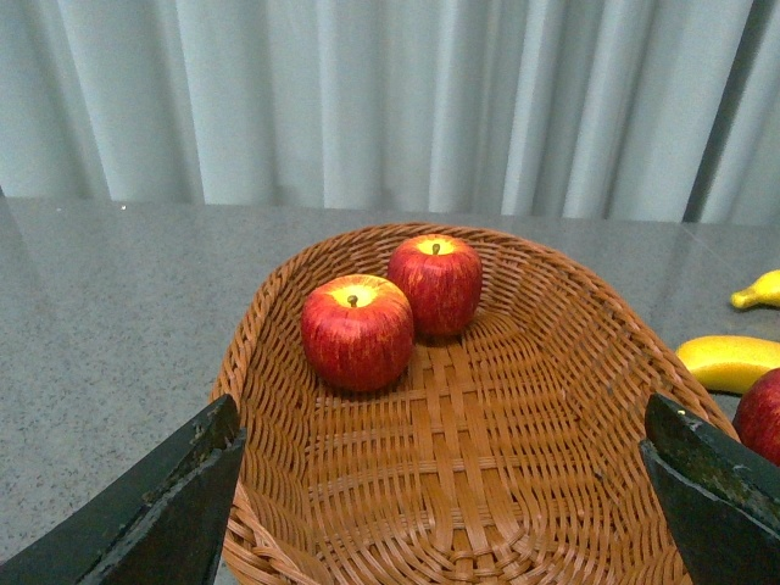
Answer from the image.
Can you tell me whether the banana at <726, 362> or the apple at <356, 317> is closer to the gripper's fingertips? The apple
To end up at the wicker basket at <494, 469>, should the banana be nudged left or right? Left
Is the wicker basket at <494, 469> down or up from the banana, going by the image? Down
Does moving the gripper forward 30 centimeters result in the fingertips passing the wicker basket at <494, 469>? True or false? True
